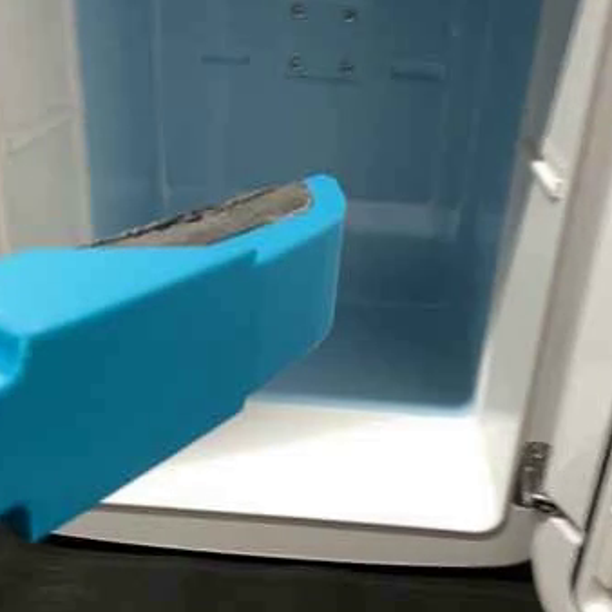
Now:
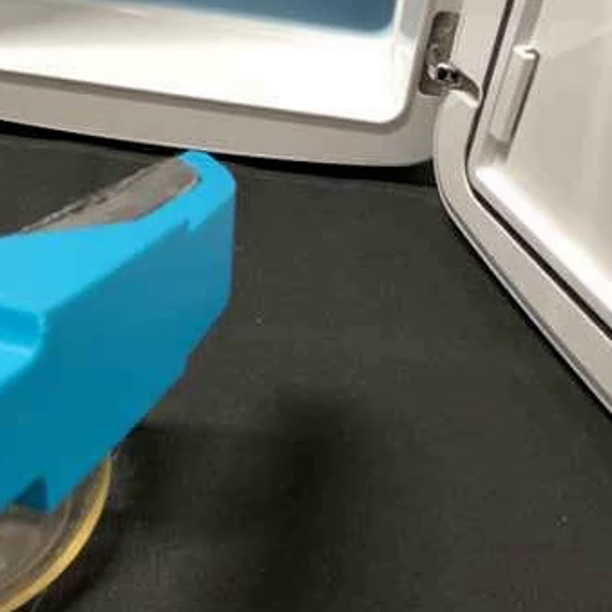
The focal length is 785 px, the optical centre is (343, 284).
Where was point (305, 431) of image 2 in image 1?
out of view
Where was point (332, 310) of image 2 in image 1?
out of view
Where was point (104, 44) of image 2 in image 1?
[209, 452]
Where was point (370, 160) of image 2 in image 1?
[468, 563]
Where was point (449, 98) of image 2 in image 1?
[548, 524]
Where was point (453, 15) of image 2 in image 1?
[546, 445]
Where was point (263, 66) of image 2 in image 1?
[357, 464]
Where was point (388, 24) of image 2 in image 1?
[471, 399]
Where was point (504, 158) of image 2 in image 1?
out of view
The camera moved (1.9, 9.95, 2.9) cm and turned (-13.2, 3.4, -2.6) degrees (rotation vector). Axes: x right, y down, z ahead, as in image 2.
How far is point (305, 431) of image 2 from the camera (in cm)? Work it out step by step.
Same point in image 1: out of view, so can't triangulate
Depth ≈ 24.4 cm
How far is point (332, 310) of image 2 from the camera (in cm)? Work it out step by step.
Same point in image 1: out of view, so can't triangulate
Depth ≈ 28.8 cm
